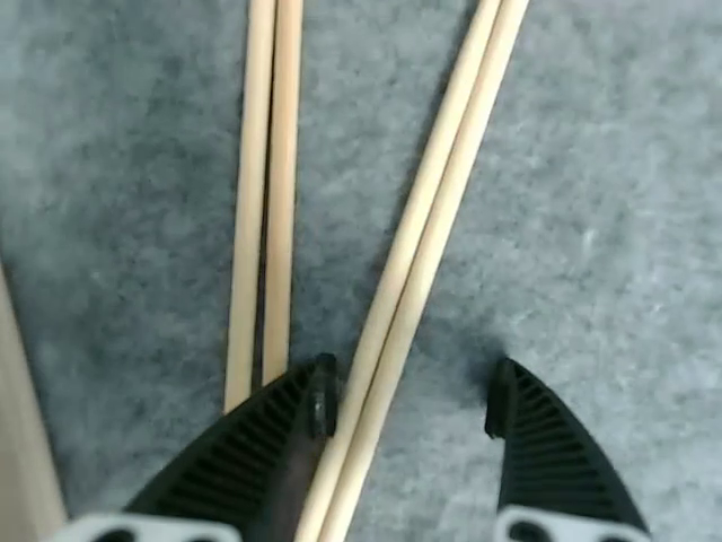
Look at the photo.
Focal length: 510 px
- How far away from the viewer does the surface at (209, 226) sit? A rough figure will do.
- 5 inches
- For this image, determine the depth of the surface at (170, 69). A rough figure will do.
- 5 inches
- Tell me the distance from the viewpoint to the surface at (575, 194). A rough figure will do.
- 5 inches
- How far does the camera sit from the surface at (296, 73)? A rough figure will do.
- 5 inches
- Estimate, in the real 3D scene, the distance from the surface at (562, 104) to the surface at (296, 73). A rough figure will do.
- 3 inches
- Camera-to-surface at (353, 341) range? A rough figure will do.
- 5 inches
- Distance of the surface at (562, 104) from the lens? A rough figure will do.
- 5 inches
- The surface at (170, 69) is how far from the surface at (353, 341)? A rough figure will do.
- 3 inches
